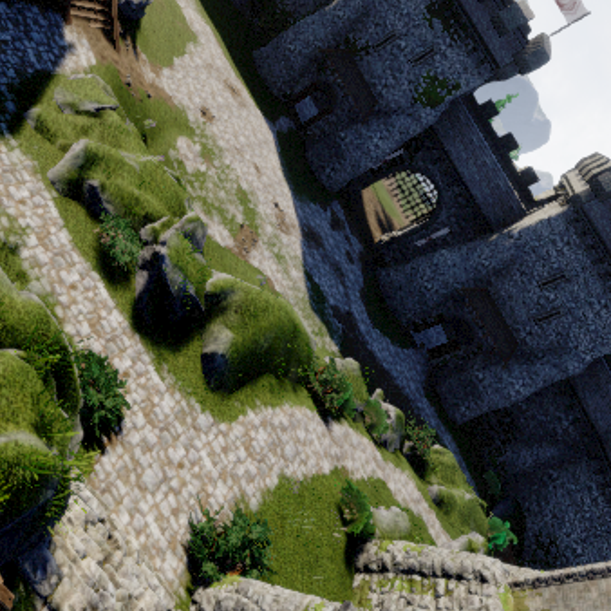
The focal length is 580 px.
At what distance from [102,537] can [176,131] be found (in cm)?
2031

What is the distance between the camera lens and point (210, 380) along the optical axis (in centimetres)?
1835

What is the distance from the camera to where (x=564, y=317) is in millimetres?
41896

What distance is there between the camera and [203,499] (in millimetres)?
16286

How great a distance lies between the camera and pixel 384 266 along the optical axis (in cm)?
4769

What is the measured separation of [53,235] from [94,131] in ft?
16.7

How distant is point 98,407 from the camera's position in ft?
45.2

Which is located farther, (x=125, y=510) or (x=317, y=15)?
(x=317, y=15)

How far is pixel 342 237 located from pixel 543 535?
23.8 m

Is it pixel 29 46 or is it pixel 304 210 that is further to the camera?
pixel 304 210

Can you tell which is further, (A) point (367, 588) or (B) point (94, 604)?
(A) point (367, 588)

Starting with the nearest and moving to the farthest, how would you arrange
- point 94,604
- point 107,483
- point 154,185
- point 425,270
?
point 94,604
point 107,483
point 154,185
point 425,270

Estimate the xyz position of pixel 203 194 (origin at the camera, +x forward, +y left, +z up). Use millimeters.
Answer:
(27568, 5030, 5511)

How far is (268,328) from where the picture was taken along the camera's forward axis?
808 inches

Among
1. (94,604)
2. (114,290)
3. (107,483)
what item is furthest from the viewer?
(114,290)

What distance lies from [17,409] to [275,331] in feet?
40.6

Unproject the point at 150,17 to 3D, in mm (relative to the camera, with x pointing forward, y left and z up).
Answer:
(29534, 8632, 16177)

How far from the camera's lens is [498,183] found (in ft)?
140

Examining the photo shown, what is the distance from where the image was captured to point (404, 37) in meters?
38.4

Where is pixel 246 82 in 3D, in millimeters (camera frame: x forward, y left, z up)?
(38316, 4072, 15673)

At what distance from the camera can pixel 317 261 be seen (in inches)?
1415

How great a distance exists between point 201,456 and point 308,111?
122 feet

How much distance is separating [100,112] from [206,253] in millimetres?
8455
